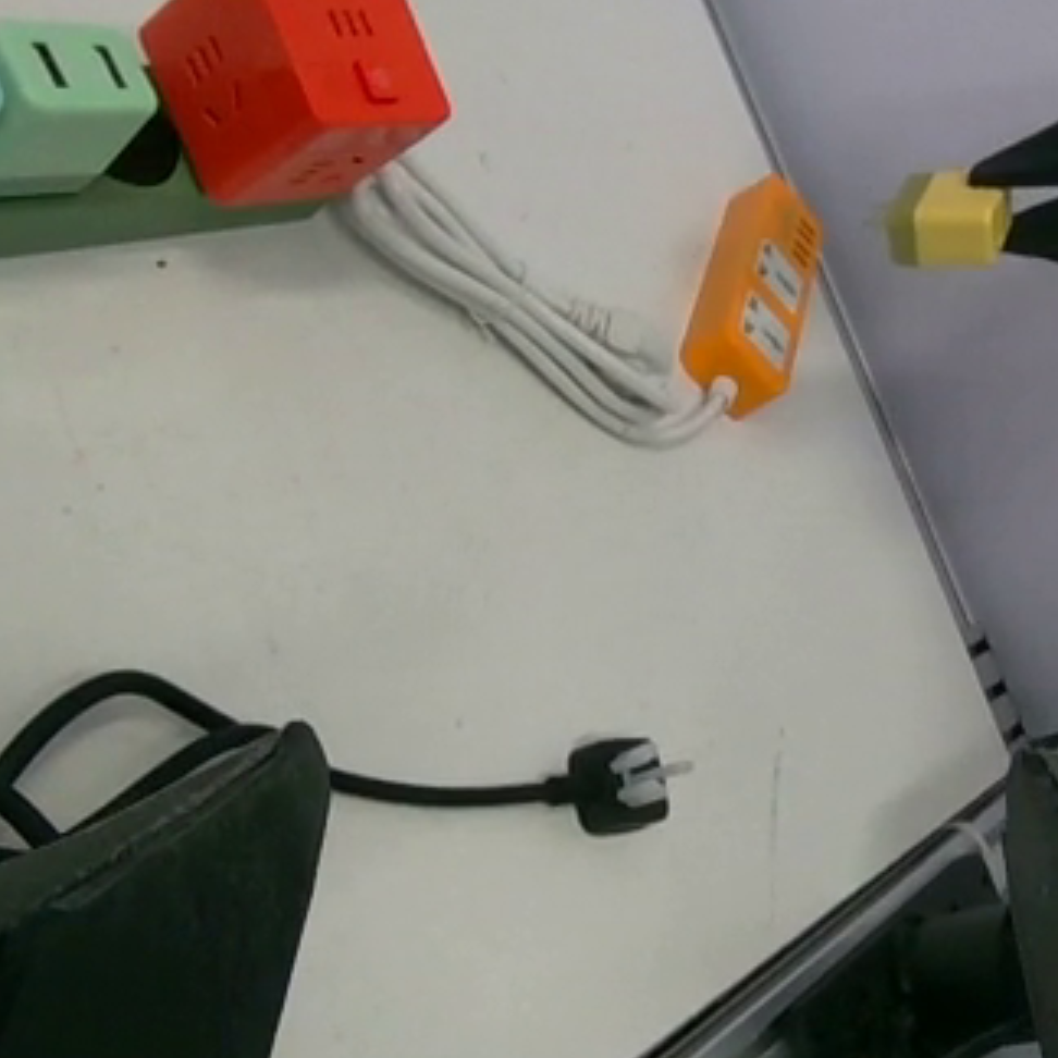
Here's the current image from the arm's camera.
Query: Suppose something hits the yellow plug on the side opposite the red adapter. Does the yellow plug move right or left in the image?
[A] right
[B] left
Result: B
Query: Suppose a robot must pull the red adapter, not push it, so it lines up with the image centre. Which side of the red adapter should the gripper hold, right or left?
[A] left
[B] right
Result: B
Query: To centre the yellow plug in the photo, should the camera be panned left or right?
[A] left
[B] right
Result: B
